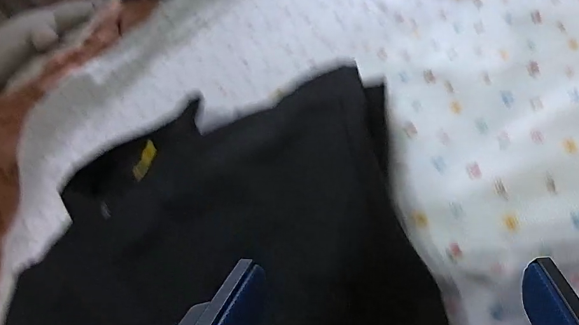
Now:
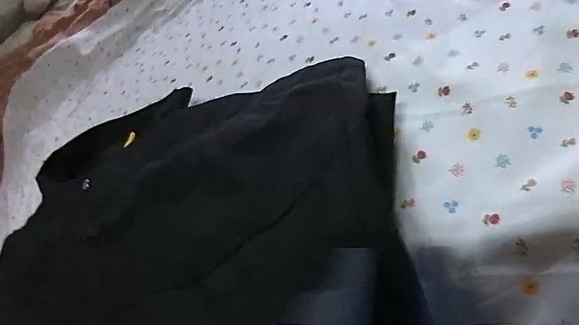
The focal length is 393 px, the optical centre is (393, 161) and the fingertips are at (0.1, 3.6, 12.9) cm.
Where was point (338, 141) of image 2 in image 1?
[341, 138]
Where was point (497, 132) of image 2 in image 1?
[476, 103]
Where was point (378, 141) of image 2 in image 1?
[373, 126]
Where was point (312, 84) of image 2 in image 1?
[314, 90]
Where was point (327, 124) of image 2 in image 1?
[331, 123]
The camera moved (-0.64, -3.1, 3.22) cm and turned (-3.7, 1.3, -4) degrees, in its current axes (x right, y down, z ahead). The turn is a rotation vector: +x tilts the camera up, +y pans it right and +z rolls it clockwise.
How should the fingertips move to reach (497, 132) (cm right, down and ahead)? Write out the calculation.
In image 1: (476, 103)
Lens distortion: small
Corrected for the turn = (476, 103) rotated by (3.7, -1.3, 4) degrees = (472, 83)
Parallax in y = 83 − 132 = -49 px
Pixels from centre = 83 − 161 = -78 px
Depth = (focal length × move down − pixels from centre × move ahead) / parallax = (393 × (-3.1) − (-78) × 3.22) / (-49) = (-1218.3 − (-251.16)) / (-49) = -967.14 / (-49) = 19.7 cm
Right of the camera ≈ 5.4 cm
Down from the camera ≈ -1.5 cm
Offset = (right, down, depth) − fingertips = (5.4, -1.5, 19.7) − (0.1, 3.6, 12.9) = (5.3, -5.1, 6.8) cm
Would closing now pinch that exact spot? no
